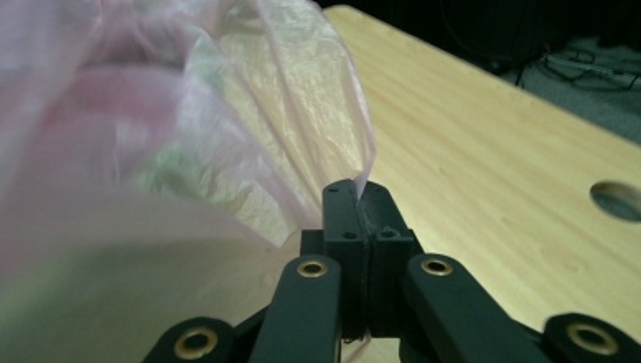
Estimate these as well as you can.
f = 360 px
Question: State how much farther from the camera the point at <589, 28> is than the point at <465, 42>. Use a full sentence.
Answer: The extra depth of the point at <589, 28> over the point at <465, 42> is 24.0 cm.

Question: What's the straight distance from the point at <465, 42> over to the point at <557, 301>? Use a full sentence.
Answer: The real-world distance between the point at <465, 42> and the point at <557, 301> is approximately 154.3 cm.

Question: If I drew a straight line from the point at <524, 200> to the point at <477, 2>, how long would it be? Use a full sentence.
Answer: Measured point to point, the point at <524, 200> and the point at <477, 2> are 139.9 cm apart.

Question: How far does the camera sit from the point at <320, 101>? Use a full sentence.
Answer: In camera coordinates, the point at <320, 101> has a depth of 16.9 cm.

